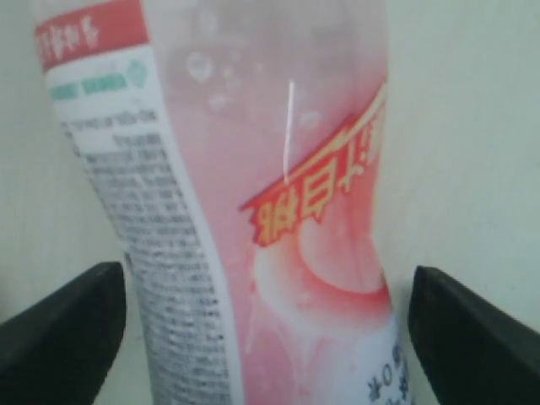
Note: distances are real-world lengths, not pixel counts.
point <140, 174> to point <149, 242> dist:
0.013 metres
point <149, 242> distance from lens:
0.072 metres
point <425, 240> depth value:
0.128 metres
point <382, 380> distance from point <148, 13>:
0.076 metres
